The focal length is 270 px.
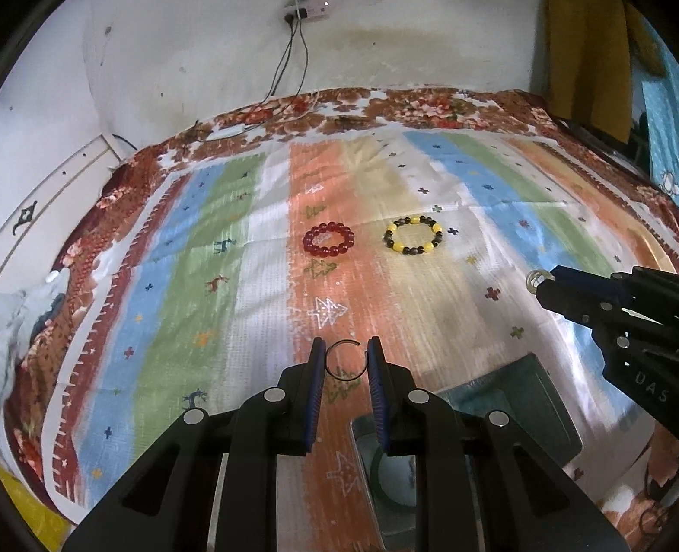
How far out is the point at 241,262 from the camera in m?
0.346

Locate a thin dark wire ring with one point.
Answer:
(346,358)

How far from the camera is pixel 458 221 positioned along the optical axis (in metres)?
0.363

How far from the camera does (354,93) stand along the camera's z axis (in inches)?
32.65

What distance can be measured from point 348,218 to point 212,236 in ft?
0.734

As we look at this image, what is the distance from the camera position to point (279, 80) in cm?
80.7

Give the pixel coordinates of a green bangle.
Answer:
(374,472)

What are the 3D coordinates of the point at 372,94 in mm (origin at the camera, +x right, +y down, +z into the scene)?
(120, -681, 822)

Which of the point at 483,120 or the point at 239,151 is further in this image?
the point at 483,120

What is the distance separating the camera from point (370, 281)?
306mm

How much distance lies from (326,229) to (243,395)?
25.2 centimetres

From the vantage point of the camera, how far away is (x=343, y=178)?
0.489 metres

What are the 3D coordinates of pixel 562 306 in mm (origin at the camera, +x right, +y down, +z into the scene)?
(120, 16, 105)

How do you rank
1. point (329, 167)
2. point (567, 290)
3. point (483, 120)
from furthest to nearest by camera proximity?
point (483, 120)
point (329, 167)
point (567, 290)

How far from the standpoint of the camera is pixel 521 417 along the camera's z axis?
15.7 centimetres

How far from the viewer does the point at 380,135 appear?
25.56 inches

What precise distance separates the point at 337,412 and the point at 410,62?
1187mm

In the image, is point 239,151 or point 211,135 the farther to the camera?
point 211,135

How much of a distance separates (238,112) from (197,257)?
2.633ft
